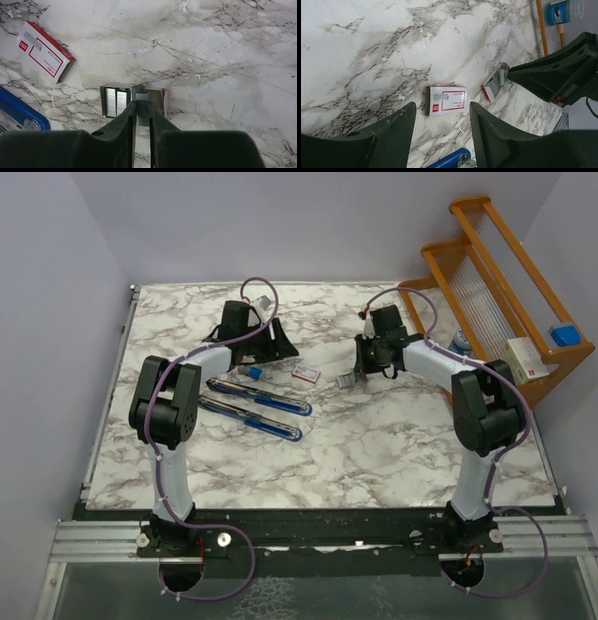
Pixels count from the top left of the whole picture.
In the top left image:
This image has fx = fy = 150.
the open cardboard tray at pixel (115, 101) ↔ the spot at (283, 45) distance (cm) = 18
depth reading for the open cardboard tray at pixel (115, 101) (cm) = 18
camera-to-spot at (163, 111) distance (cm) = 17
